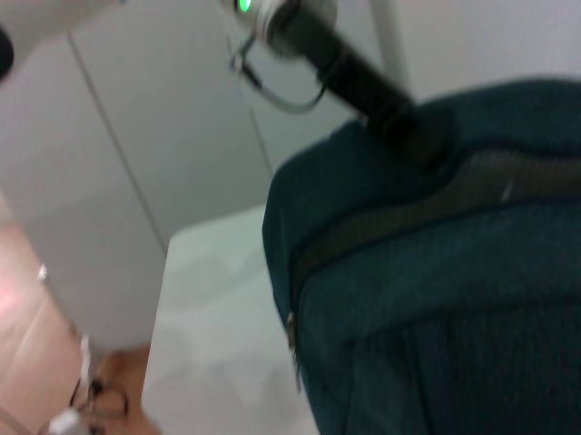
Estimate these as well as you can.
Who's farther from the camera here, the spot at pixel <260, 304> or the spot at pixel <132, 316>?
spot at pixel <132, 316>

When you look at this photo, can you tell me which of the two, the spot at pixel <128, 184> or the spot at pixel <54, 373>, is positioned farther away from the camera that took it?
spot at pixel <54, 373>

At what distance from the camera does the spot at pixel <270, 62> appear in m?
1.43

